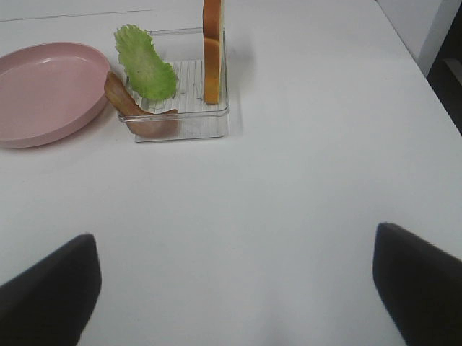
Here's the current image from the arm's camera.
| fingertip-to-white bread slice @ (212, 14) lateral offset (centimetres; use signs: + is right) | -1.3 |
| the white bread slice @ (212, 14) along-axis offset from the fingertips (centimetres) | 32.6 |
